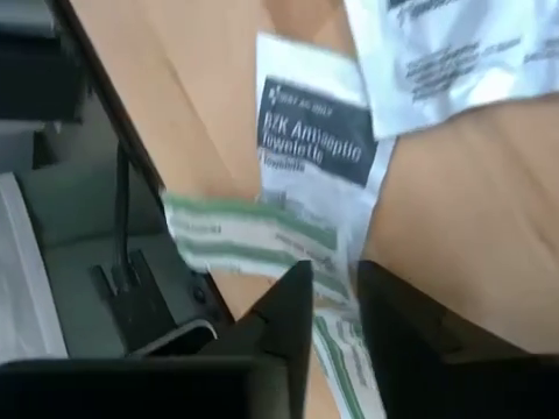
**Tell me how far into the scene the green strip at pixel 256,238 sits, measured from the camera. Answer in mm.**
133 mm or so.

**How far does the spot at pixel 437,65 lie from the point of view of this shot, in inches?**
The depth is 2.8 in.

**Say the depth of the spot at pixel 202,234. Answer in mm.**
Around 146 mm.

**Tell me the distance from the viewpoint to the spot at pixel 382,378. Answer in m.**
About 0.086 m.

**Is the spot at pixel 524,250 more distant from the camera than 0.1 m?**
No

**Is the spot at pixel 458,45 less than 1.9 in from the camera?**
No

